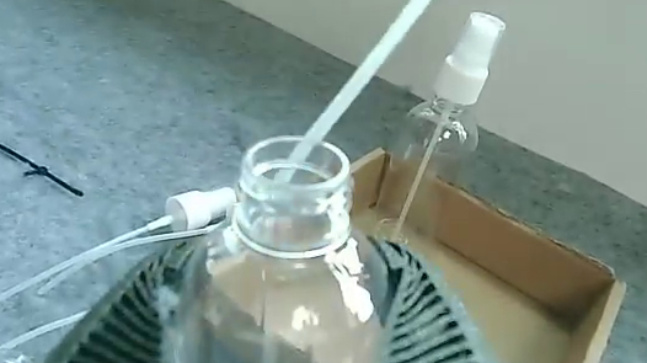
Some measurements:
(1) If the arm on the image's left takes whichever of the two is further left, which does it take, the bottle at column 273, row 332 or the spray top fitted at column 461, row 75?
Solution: The bottle
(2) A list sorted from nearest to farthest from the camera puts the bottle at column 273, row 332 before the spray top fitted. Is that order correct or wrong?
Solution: Correct
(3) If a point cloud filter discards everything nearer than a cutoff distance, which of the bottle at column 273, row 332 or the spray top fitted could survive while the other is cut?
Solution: The spray top fitted
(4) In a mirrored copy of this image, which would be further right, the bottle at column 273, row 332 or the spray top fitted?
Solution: The bottle
